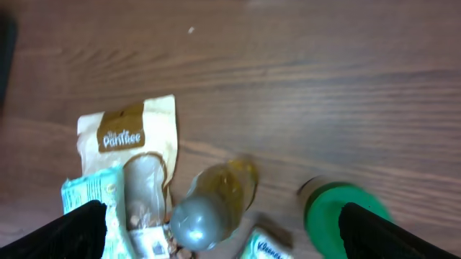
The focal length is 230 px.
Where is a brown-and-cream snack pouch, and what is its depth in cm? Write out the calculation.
Location: (127, 136)
Endpoints: (123, 108), (144, 227)
Span in pixels = sqrt((144 - 123)**2 + (227 - 108)**2) = 121 px
True span ~ 16.2 cm
Depth = focal length * true span / span in pixels = 230 * 16.2 / 121 = 30.8 cm
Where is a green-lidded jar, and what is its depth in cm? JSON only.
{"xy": [325, 193], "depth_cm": 19.3}
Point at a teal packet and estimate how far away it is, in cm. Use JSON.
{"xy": [99, 186], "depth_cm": 26.7}
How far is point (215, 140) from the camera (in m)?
0.302
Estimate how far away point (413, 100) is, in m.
0.260
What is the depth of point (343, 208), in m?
0.093
